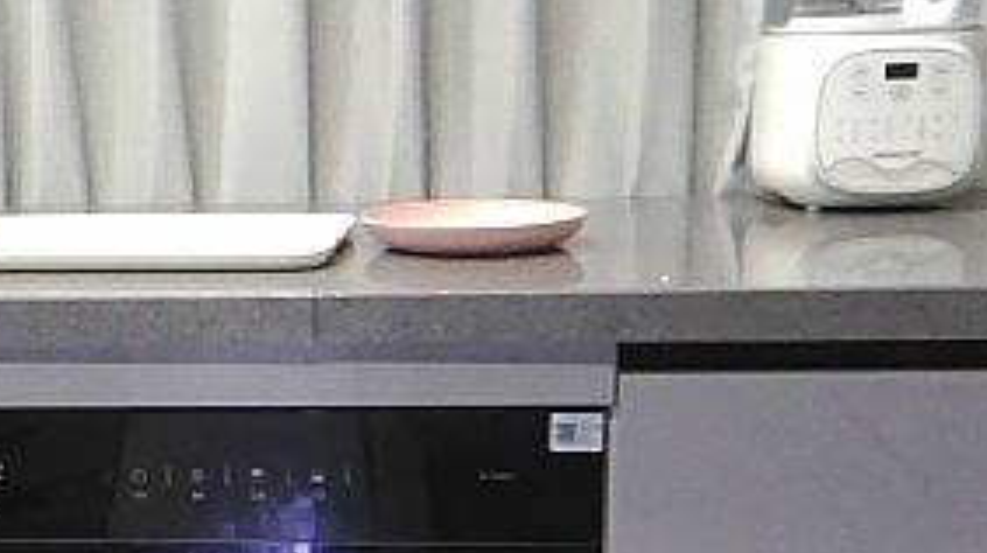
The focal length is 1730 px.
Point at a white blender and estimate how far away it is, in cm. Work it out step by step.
Location: (873, 19)
Edge pixels: (768, 4), (982, 10)
Size in pixels = √((982 - 768)² + (10 - 4)²) = 214 px
True size ≈ 21.9 cm
Distance from the camera = focal length · true size / size in pixels = 1730 · 21.9 / 214 = 177.0 cm
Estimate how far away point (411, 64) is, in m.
1.856
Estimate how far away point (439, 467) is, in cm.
134.9
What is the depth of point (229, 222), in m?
1.652
